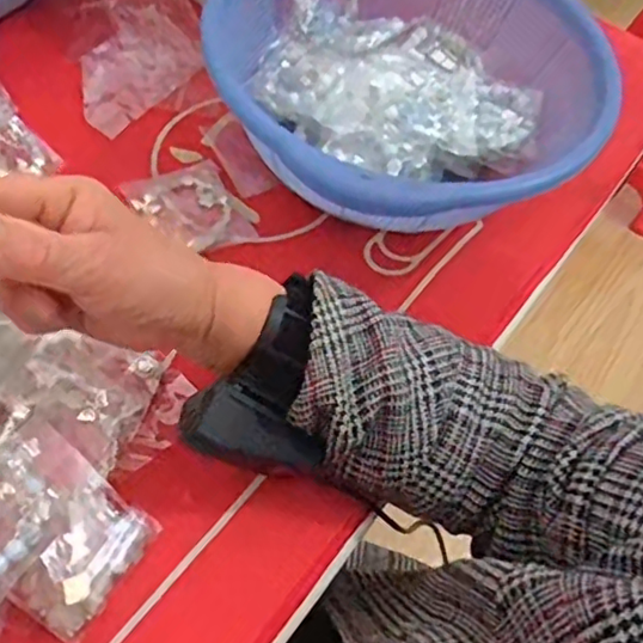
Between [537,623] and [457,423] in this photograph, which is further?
[457,423]

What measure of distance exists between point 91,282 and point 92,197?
0.121ft

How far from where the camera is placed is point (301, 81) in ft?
1.564

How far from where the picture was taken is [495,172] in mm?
502

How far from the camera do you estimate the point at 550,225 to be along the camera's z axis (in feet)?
2.031

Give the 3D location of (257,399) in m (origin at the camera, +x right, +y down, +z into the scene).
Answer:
(-0.031, 0.037, 0.332)

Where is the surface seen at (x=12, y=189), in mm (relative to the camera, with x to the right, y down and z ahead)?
(-130, -56, 287)

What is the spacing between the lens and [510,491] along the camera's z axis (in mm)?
351

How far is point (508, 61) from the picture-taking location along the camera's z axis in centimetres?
52.9

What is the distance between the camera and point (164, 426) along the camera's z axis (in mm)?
382

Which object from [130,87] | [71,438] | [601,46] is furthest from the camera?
[130,87]

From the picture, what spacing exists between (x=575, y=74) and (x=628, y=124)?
0.710m

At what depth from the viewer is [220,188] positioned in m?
0.477

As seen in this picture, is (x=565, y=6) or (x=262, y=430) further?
(x=565, y=6)

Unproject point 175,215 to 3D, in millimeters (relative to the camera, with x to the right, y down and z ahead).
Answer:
(-99, -71, 466)

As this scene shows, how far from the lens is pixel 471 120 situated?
1.591 feet

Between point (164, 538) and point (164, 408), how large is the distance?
0.071 m

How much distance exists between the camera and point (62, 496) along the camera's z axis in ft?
1.083

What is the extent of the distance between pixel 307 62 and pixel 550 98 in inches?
6.70

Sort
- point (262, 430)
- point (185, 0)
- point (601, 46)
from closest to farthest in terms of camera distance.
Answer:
1. point (262, 430)
2. point (601, 46)
3. point (185, 0)

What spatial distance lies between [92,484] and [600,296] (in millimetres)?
1499

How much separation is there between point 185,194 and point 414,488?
0.820ft

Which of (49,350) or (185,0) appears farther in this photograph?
(185,0)
